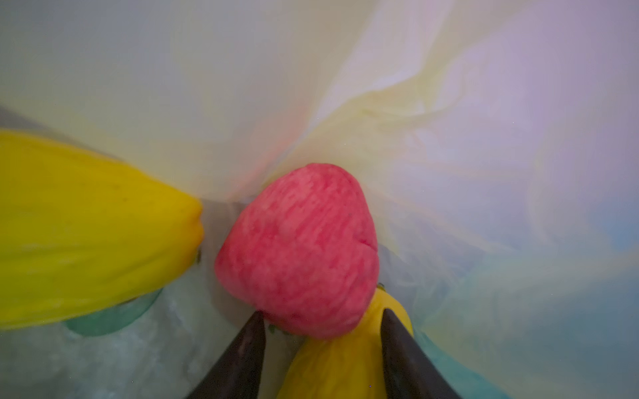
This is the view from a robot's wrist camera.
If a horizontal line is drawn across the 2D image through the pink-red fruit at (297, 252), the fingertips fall below it.
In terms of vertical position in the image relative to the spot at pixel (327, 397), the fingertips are further up.
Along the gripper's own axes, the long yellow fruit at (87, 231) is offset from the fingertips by 0.063 meters left, 0.051 meters up and 0.011 meters back.
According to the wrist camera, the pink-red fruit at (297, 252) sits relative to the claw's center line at 0.033 meters up.
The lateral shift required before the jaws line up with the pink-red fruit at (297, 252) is 0.007 meters left.
